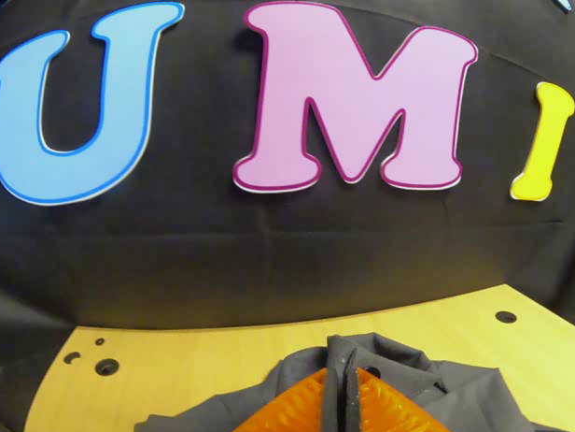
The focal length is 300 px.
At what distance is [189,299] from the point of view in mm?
498

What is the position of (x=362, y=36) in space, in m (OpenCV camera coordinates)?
(0.089, -0.290, 0.340)

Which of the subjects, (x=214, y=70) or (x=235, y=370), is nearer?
(x=214, y=70)

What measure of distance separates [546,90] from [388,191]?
43.0cm

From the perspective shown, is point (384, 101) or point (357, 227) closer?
point (384, 101)

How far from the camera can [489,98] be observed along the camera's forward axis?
0.389 m

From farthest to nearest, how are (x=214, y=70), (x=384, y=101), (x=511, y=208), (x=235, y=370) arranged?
(x=511, y=208) > (x=235, y=370) > (x=384, y=101) > (x=214, y=70)

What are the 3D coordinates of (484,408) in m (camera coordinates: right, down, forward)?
(0.271, 0.316, 0.274)

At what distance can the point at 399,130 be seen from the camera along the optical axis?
401mm

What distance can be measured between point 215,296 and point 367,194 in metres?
0.326

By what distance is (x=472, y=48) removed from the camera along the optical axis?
35.2cm

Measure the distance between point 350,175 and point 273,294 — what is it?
0.271 metres

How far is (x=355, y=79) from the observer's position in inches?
14.31

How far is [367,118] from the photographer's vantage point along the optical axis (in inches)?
15.30

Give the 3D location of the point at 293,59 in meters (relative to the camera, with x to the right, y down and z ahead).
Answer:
(-0.002, -0.233, 0.345)

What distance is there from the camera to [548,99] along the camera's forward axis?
1.254 feet

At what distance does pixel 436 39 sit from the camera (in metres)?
0.346

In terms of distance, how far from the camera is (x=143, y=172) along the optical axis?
37.8cm

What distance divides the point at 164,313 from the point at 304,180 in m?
0.380

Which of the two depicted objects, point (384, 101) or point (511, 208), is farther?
point (511, 208)

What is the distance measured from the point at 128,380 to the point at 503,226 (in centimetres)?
80.8

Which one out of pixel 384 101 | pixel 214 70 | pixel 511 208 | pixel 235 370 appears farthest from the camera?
pixel 511 208

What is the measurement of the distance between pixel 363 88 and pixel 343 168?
135 mm
